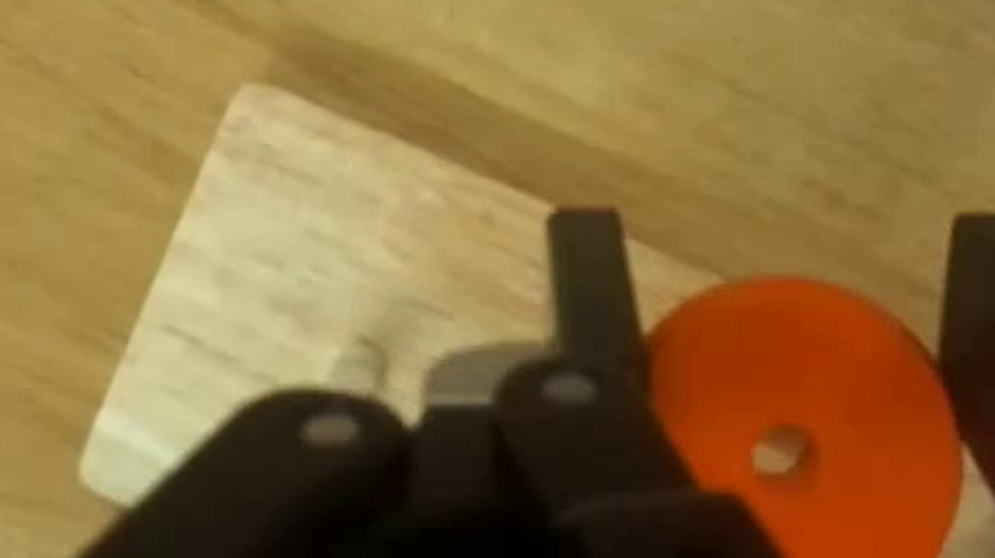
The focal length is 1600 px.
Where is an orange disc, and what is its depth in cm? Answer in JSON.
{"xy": [804, 406], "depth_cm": 16.6}
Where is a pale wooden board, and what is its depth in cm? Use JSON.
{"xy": [358, 253], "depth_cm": 19.4}
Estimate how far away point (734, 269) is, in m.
0.205
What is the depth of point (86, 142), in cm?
20.5
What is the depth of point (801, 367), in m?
0.166
